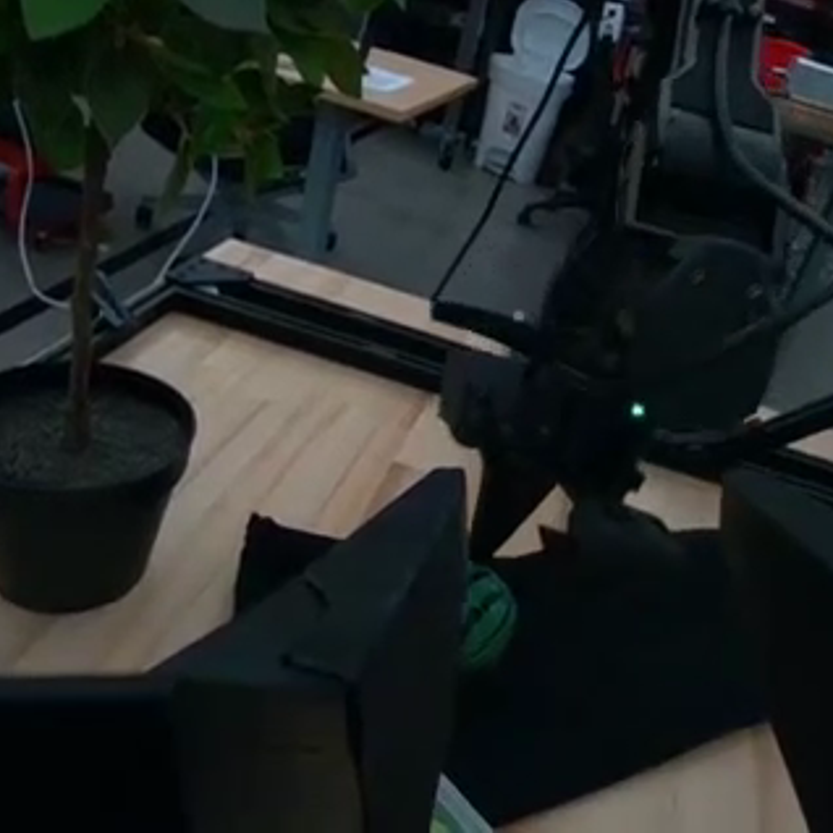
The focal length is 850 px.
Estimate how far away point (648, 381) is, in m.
0.352
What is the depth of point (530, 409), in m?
0.393
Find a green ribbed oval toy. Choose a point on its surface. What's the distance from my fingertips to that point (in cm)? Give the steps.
Where the fingertips would meet: pixel (598, 518), depth ≈ 11.0 cm
Green ribbed oval toy: pixel (488, 614), depth ≈ 46.1 cm
Forward = object depth − fingertip depth = 46.1 − 11.0 = 35.1 cm
Right of the fingertips ≈ -2.7 cm
Down from the fingertips ≈ 11.4 cm
Straight-line distance = √(forward² + right² + down²) = √(35.1² + (-2.7)² + 11.4²) = 37.0 cm
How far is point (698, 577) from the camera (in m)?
0.607
